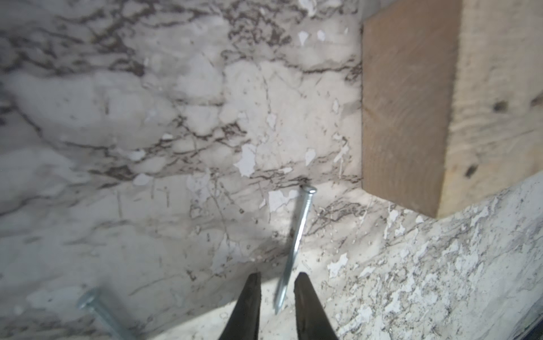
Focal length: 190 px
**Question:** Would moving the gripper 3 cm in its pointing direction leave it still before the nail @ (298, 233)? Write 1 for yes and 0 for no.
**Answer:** 0

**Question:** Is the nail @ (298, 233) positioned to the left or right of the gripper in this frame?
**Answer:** Right

